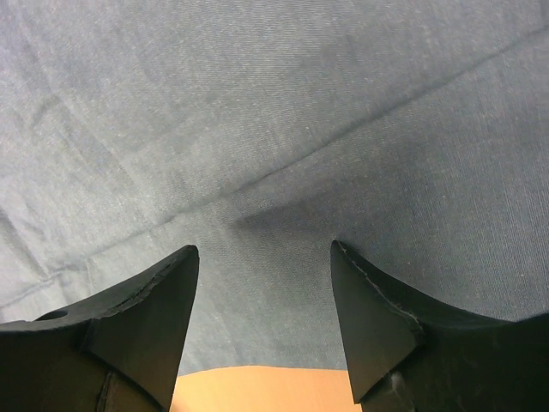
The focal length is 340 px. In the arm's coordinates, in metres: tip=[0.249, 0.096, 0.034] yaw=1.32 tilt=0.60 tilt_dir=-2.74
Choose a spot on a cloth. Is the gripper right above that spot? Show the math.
Cloth: pixel (258, 132)
Going straight down, the gripper lands at: (273, 242)
Offset right in the picture ≈ -0.005 m
Offset up in the picture ≈ 0.050 m
Picture right, in the arm's axes = (cos(yaw), sin(yaw)) = (cos(1.32), sin(1.32)) = (0.248, 0.969)
Picture up, in the arm's axes = (-sin(yaw), cos(yaw)) = (-0.969, 0.248)
Move = offset right × picture right + offset up × picture up = -0.005 × (0.248, 0.969) + 0.050 × (-0.969, 0.248) = (-0.050, 0.008) m
Goal = tip + move = (0.249, 0.096) + (-0.050, 0.008) = (0.199, 0.104) m
Distance to move = √((-0.050)² + 0.008²) = 0.051 m
Lined up (within 0.02 m)? 0.051 ≥ 0.02, so no
